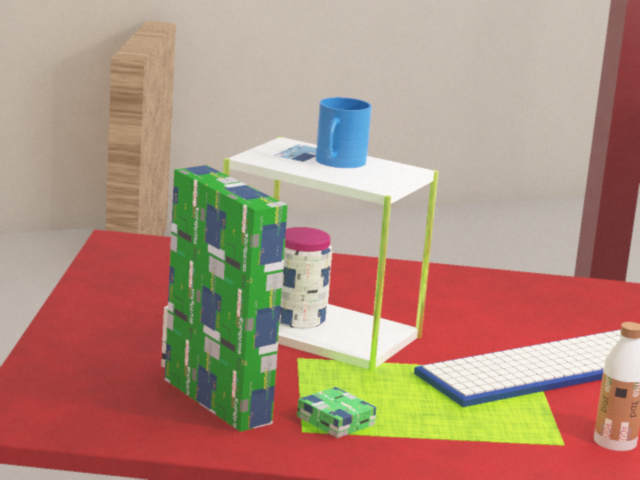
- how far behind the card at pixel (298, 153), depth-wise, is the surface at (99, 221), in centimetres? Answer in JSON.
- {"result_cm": 243}
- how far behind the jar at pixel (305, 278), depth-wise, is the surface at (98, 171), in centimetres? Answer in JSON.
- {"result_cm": 239}
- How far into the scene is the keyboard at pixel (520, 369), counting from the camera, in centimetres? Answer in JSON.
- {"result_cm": 252}
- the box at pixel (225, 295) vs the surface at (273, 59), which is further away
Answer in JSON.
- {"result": "surface at (273, 59)"}
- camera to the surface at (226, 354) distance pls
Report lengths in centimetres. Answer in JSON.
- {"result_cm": 228}
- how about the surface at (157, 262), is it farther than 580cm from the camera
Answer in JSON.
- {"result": false}
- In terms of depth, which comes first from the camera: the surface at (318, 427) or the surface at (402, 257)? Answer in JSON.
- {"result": "surface at (318, 427)"}
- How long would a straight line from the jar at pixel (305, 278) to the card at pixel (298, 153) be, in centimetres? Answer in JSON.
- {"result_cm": 20}
